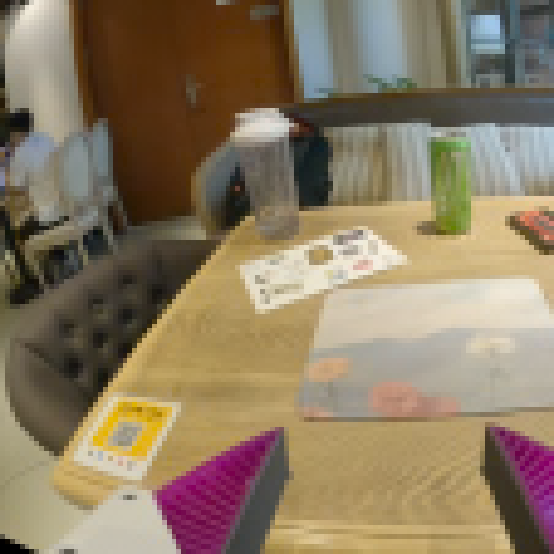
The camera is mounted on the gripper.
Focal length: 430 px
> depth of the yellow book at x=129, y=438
0.386 metres
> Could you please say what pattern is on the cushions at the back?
The cushions have a striped pattern.
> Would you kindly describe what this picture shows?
A gripper with purple ridged fingers faces a wooden table holding a clear cup with a white lid, a green can, a sheet of stickers, a floral mat and a yellow and white card, with seating and a brown door behind.
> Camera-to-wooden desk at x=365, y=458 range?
0.310 metres
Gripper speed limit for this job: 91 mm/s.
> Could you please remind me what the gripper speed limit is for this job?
The gripper speed limit is 91 mm/s.
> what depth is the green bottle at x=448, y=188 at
0.568 metres
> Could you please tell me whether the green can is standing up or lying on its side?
The green can is standing upright.
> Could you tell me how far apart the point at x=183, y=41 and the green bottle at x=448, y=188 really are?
3.145 metres
